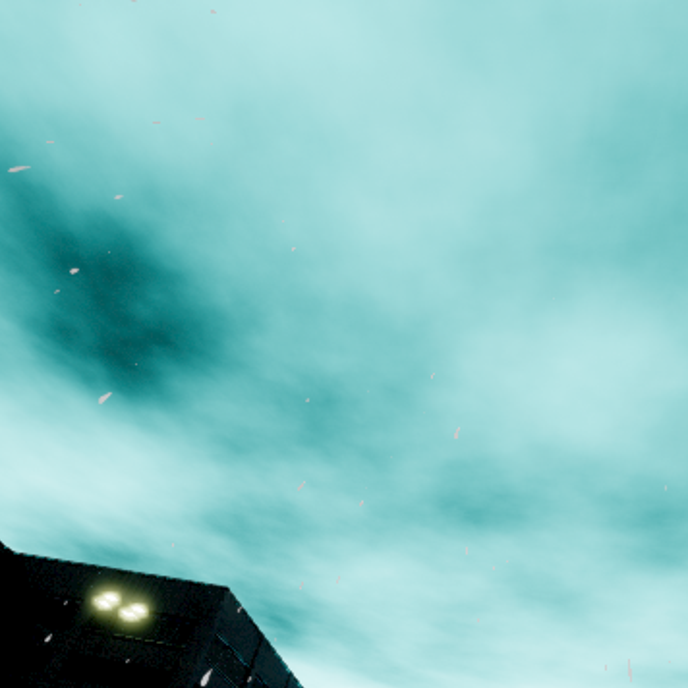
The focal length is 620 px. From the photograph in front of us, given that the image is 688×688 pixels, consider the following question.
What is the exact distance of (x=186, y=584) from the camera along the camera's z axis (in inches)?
1521

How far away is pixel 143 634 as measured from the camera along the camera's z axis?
3667 cm

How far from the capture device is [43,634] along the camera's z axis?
124 ft

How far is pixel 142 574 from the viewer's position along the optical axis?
39809 mm

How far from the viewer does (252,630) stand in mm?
41470

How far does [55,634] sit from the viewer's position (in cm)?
3776
